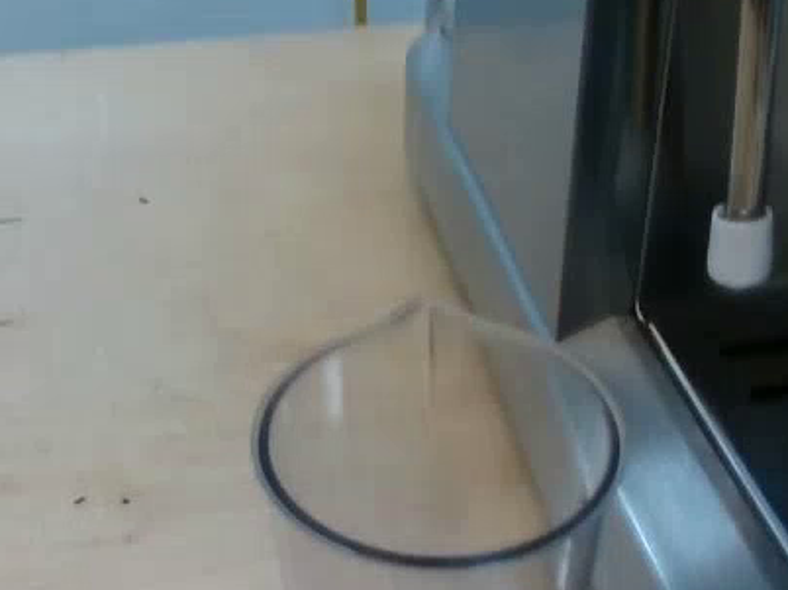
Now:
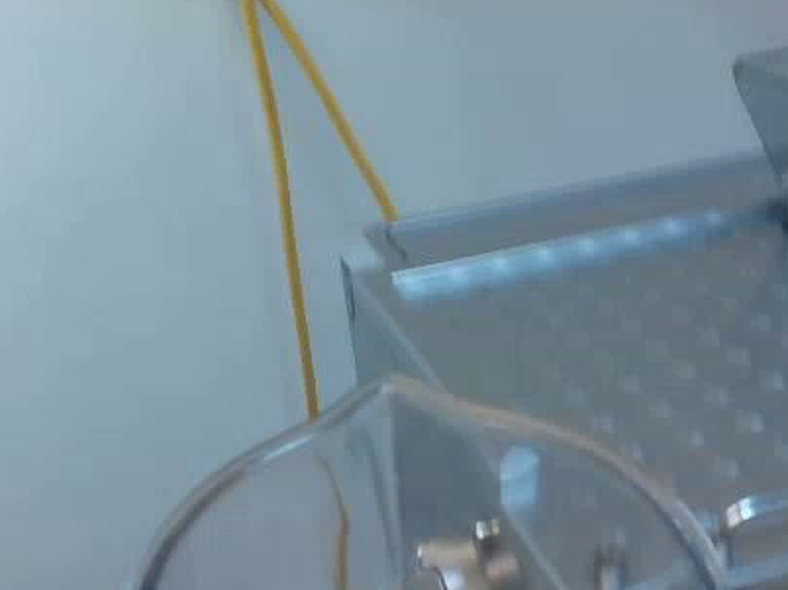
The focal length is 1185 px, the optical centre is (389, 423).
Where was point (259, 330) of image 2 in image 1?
out of view
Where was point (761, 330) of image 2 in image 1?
out of view
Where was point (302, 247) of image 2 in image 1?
out of view
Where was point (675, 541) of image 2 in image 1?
moved
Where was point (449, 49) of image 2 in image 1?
out of view
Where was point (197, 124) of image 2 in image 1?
out of view
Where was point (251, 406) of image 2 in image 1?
out of view
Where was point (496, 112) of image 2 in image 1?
out of view
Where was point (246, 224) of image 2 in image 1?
out of view
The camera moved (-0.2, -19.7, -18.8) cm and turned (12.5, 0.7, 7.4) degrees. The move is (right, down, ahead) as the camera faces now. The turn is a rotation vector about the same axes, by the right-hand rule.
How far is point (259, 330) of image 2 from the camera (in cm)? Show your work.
Match in image 1: out of view, so can't triangulate
Depth by eye ≈ 115.6 cm
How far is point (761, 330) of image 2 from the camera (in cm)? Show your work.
Match in image 1: out of view, so can't triangulate
Depth by eye ≈ 38.4 cm
